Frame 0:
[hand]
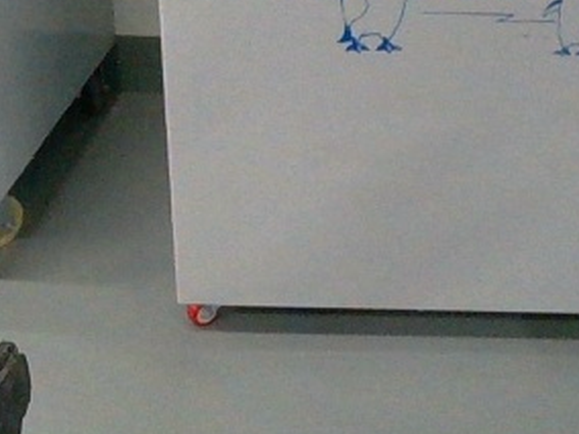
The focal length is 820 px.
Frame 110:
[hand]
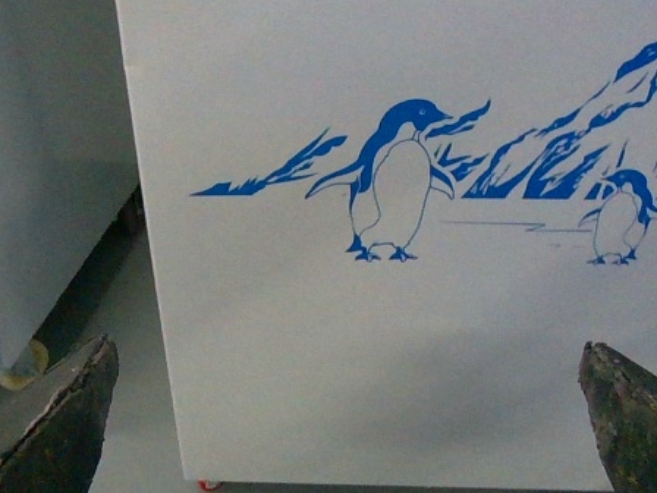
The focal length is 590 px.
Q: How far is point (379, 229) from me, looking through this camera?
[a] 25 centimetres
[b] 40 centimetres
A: [b]
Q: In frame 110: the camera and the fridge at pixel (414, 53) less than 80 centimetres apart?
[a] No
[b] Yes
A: [b]
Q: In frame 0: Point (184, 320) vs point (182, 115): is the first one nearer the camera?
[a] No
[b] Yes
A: [a]
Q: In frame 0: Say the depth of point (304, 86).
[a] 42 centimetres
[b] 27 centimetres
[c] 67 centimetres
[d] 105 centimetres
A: [c]
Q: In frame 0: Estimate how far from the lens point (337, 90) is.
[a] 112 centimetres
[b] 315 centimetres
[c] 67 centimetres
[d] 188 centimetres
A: [c]
